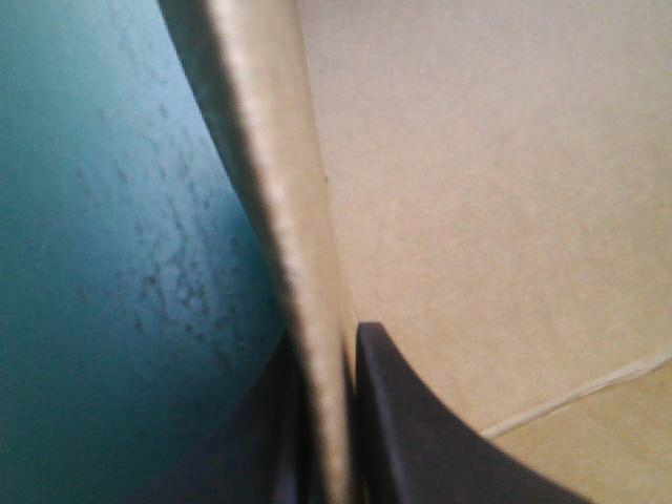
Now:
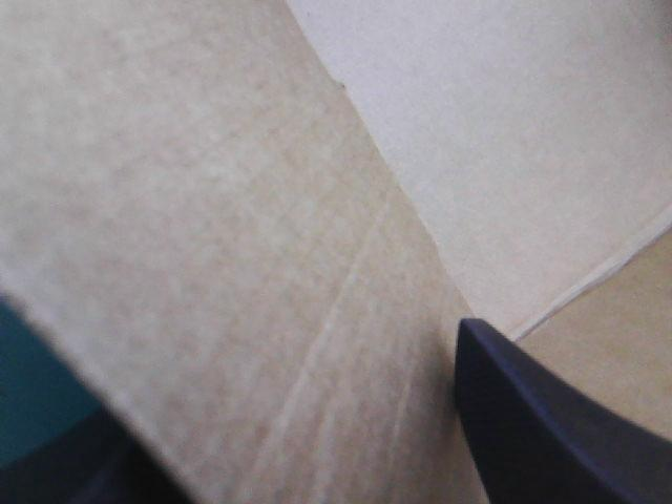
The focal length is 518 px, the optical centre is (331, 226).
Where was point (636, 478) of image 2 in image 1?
on the gripper
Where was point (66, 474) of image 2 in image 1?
on the gripper
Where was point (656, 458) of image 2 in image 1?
on the gripper
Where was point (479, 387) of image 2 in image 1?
on the gripper
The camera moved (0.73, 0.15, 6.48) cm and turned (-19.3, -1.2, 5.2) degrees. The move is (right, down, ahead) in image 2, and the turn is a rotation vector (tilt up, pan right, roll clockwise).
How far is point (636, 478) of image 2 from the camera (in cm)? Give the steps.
Same point in image 1: it moves with the camera, so can't triangulate
Depth by eye ≈ 6.0 cm
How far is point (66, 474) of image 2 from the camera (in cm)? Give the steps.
Same point in image 1: it moves with the camera, so can't triangulate
Depth by eye ≈ 6.6 cm
